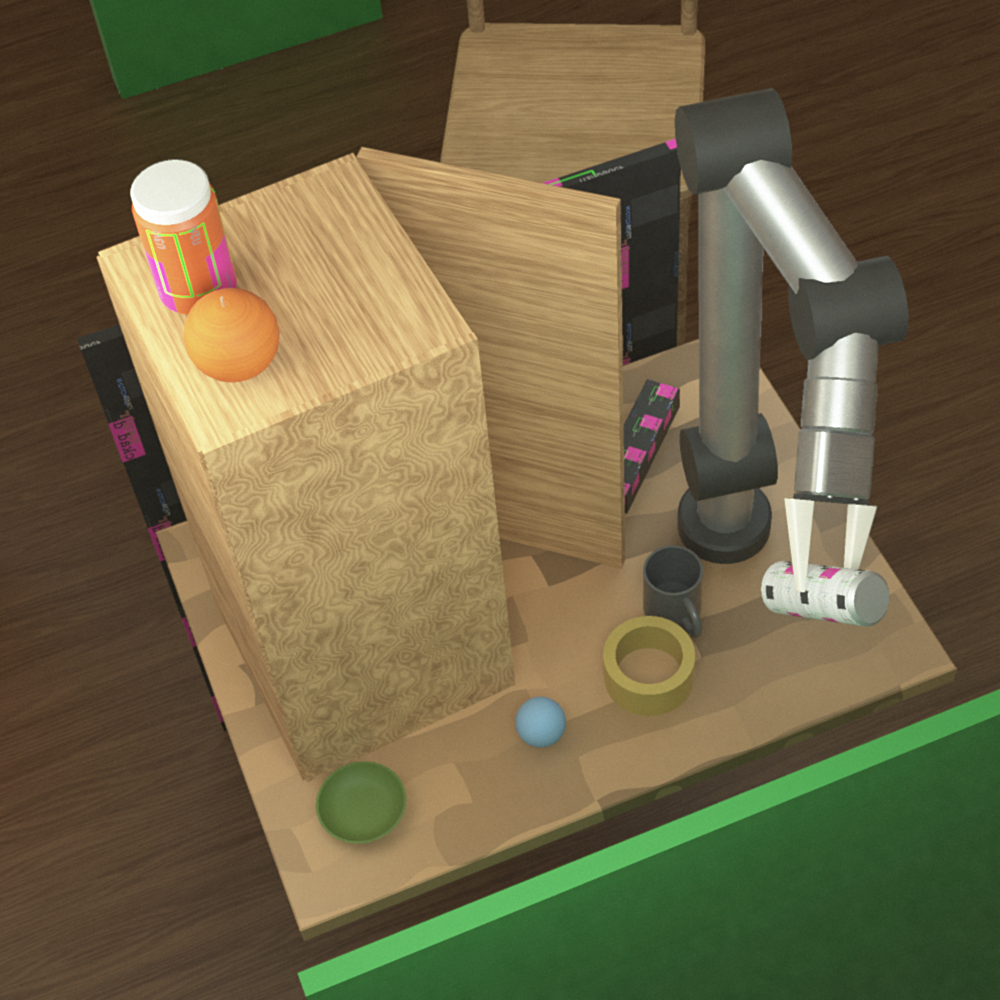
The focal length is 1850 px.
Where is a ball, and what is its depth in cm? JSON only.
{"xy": [540, 722], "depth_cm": 203.1}
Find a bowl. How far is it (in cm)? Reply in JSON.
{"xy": [361, 802], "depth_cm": 204.2}
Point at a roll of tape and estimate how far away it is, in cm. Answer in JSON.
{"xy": [653, 638], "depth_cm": 212.1}
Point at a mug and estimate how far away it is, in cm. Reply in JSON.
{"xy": [674, 587], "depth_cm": 218.2}
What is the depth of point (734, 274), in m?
1.870
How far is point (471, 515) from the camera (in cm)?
183.2
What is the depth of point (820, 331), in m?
1.758
